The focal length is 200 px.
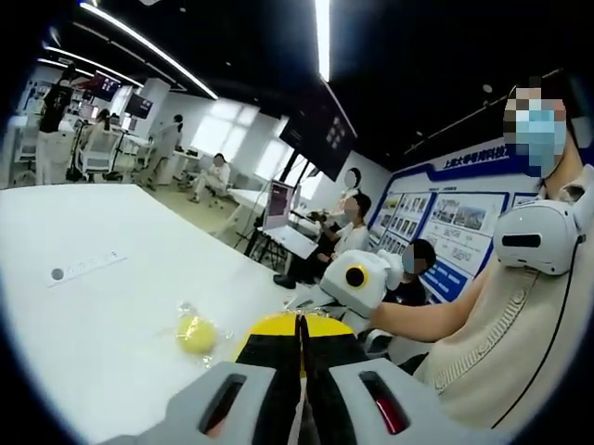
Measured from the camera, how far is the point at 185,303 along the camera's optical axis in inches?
15.52

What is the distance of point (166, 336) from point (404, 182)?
13.252 ft

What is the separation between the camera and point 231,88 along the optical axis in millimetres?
3665

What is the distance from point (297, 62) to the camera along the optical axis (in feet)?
7.899

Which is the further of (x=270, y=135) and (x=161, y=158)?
(x=270, y=135)

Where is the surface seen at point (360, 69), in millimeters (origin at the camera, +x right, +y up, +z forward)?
(784, 2019, 1899)

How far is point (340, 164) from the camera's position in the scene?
116.2cm

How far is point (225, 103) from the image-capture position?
4.472 metres

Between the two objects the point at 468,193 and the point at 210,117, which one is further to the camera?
the point at 210,117

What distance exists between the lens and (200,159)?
13.560 ft

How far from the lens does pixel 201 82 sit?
3.457m

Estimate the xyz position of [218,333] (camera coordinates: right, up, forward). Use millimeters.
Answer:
(-189, -254, 373)

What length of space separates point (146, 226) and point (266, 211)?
1.801ft

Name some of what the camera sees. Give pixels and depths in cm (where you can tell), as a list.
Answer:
- small wrapped ball [197,334]: 29.8 cm
- table [102,306]

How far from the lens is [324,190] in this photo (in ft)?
15.012

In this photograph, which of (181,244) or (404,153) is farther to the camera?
(404,153)

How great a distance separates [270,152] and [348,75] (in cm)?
285.6

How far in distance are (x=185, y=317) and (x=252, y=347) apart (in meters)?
0.369
